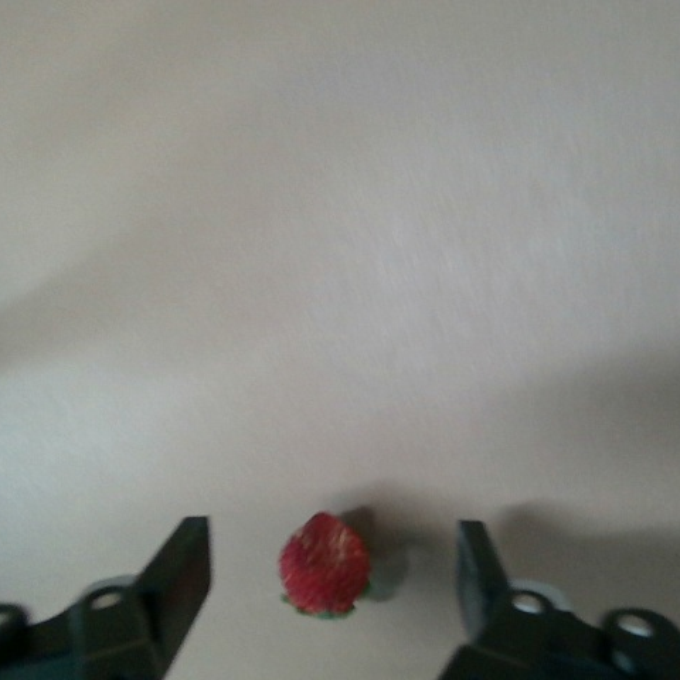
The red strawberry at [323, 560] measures 2.8 cm across.
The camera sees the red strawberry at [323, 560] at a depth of 17.1 cm.
